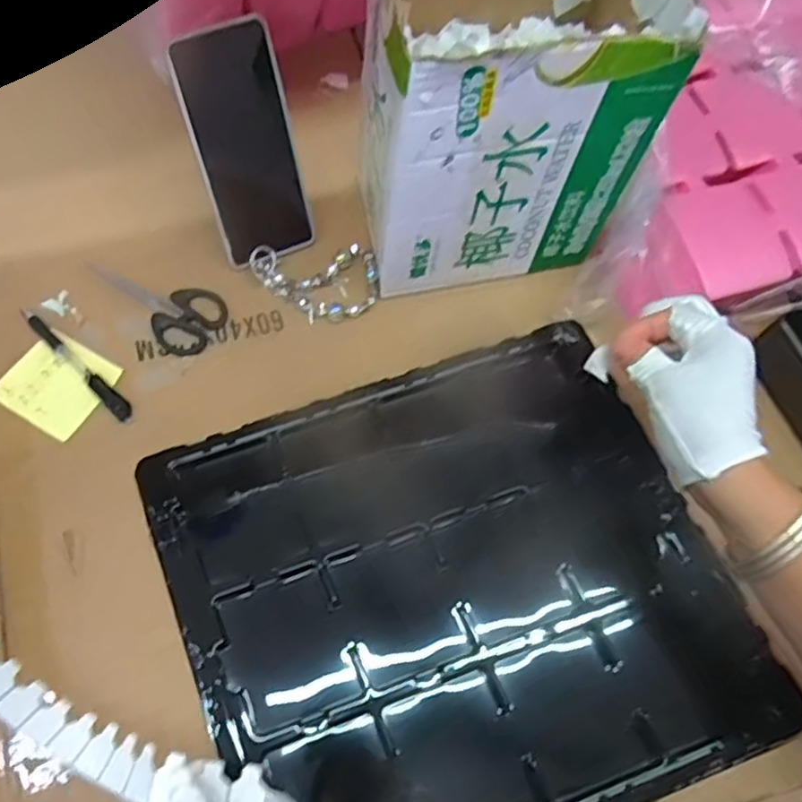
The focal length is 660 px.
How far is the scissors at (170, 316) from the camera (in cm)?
56.1
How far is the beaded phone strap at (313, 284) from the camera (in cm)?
55.8
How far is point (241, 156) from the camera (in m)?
0.515
